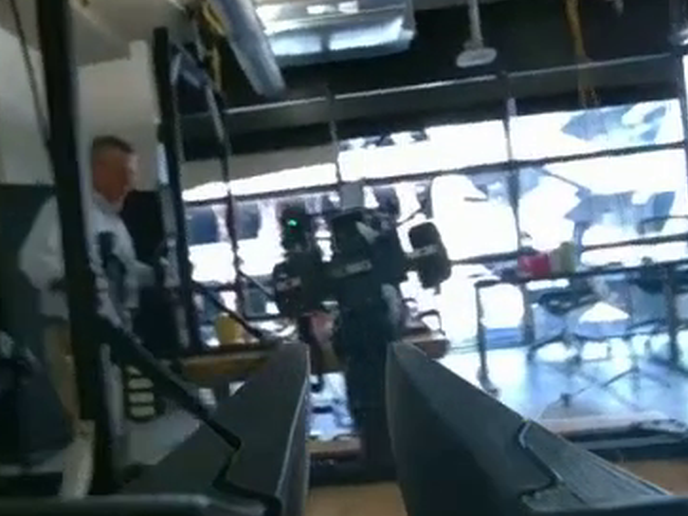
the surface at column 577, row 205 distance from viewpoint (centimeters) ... 442.8
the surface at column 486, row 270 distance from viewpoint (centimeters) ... 438.3
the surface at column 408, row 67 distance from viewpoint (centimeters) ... 449.9
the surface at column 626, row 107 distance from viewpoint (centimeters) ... 446.0
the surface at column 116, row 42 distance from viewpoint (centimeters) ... 384.4
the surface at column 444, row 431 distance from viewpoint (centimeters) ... 7.8
